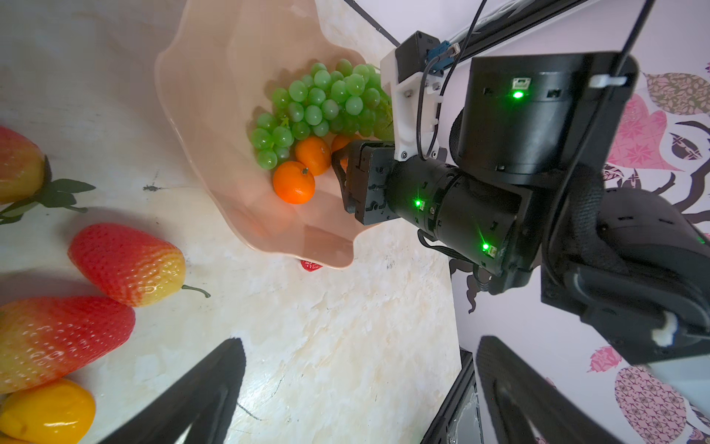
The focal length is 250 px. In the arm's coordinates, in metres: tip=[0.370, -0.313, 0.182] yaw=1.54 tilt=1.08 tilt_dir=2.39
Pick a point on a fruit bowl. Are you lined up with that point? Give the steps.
Fruit bowl: at (242, 47)
Spot straight below the gripper: (196, 317)
Error right in the image ≈ -0.003 m
Error up in the image ≈ 0.222 m
Image right, in the arm's axes = (cos(yaw), sin(yaw)) = (cos(1.54), sin(1.54)) = (0.031, 1.000)
Image up, in the arm's axes = (-sin(yaw), cos(yaw)) = (-1.000, 0.031)
Move = error right * image right + error up * image up = -0.003 * (0.031, 1.000) + 0.222 * (-1.000, 0.031) = (-0.222, 0.004) m
Target = tip + move = (0.370, -0.313) + (-0.222, 0.004) = (0.148, -0.309) m
Length of the move = sqrt((-0.222)^2 + 0.004^2) = 0.222 m
Lined up (within 0.02 m)? 0.222 >= 0.02, so no
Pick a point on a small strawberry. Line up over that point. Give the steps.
Small strawberry: at (129, 262)
Spot straight below the gripper: (196, 317)
Error right in the image ≈ -0.051 m
Error up in the image ≈ 0.035 m
Image right, in the arm's axes = (cos(yaw), sin(yaw)) = (cos(1.54), sin(1.54)) = (0.031, 1.000)
Image up, in the arm's axes = (-sin(yaw), cos(yaw)) = (-1.000, 0.031)
Move = error right * image right + error up * image up = -0.051 * (0.031, 1.000) + 0.035 * (-1.000, 0.031) = (-0.037, -0.050) m
Target = tip + move = (0.370, -0.313) + (-0.037, -0.050) = (0.333, -0.363) m
Length of the move = sqrt((-0.037)^2 + (-0.050)^2) = 0.062 m
Already lined up (within 0.02 m)? 0.062 >= 0.02, so no
